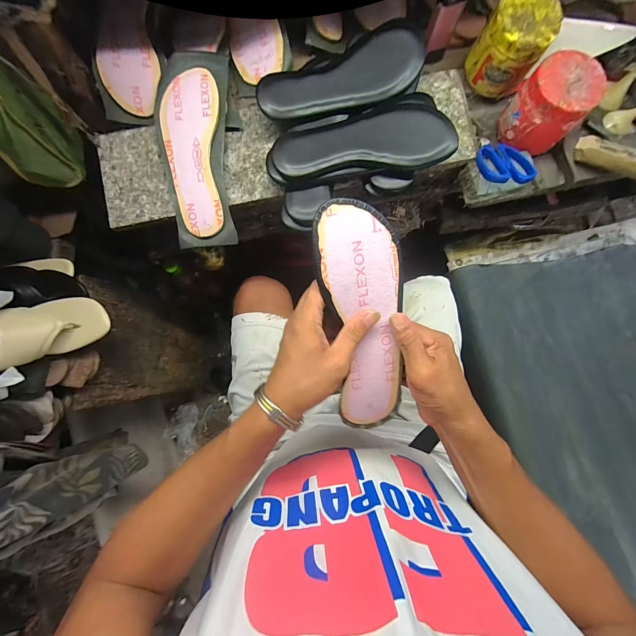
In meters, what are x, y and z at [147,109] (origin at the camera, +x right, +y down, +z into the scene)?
(-0.266, -0.324, 0.462)

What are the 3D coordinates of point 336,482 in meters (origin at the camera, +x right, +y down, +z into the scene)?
(0.021, 0.182, 0.328)

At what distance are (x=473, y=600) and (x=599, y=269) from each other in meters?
0.683

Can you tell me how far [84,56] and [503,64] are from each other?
61.4 centimetres

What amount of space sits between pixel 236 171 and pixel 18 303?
0.397 m

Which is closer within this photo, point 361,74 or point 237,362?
point 361,74

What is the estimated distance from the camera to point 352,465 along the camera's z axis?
0.351m

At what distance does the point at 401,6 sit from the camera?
0.486m

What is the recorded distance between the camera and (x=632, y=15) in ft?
1.596

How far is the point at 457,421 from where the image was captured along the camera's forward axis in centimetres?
30.0

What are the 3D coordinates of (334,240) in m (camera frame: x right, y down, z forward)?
(0.016, -0.075, 0.289)

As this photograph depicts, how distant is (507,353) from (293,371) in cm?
49.9

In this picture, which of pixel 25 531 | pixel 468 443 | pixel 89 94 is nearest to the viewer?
pixel 468 443

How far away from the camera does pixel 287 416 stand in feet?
0.921

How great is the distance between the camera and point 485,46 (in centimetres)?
43.3

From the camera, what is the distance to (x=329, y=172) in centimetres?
41.6

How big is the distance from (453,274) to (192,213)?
511 millimetres

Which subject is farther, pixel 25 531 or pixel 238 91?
pixel 238 91

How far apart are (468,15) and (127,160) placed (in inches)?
23.55

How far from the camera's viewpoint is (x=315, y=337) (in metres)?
0.287

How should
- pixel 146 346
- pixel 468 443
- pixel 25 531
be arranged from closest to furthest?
pixel 468 443 → pixel 25 531 → pixel 146 346

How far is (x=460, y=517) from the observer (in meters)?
0.316
